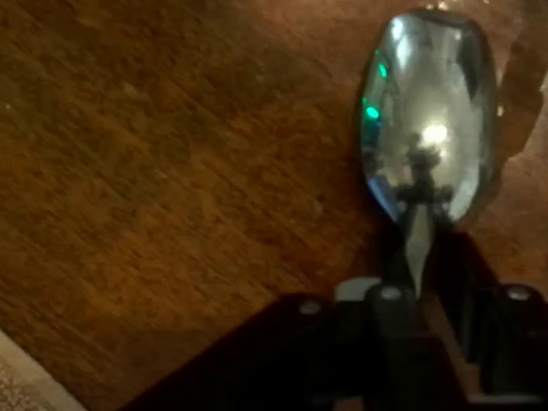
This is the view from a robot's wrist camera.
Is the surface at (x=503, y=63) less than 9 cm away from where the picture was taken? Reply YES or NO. NO.
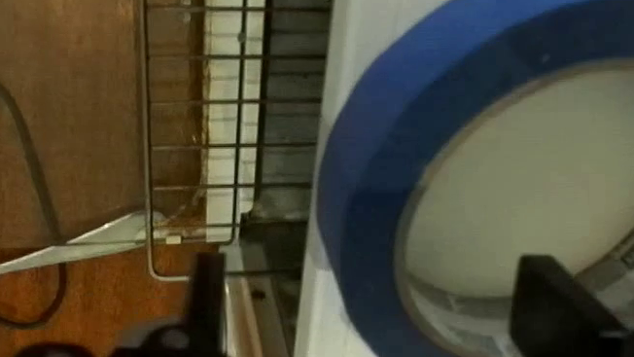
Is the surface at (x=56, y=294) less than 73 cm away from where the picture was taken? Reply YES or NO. YES.
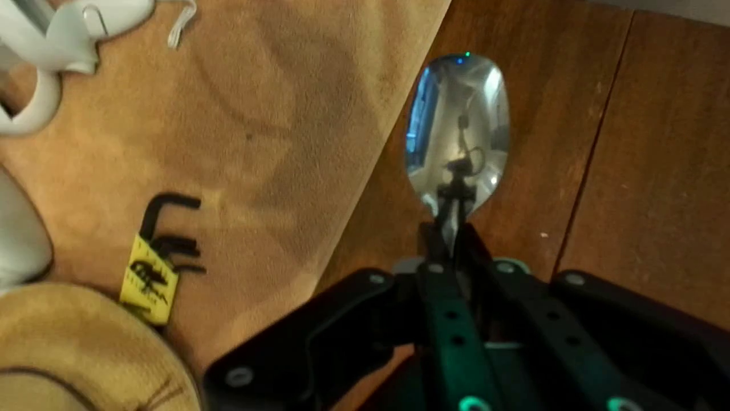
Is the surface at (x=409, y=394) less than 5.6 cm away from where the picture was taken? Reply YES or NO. NO.
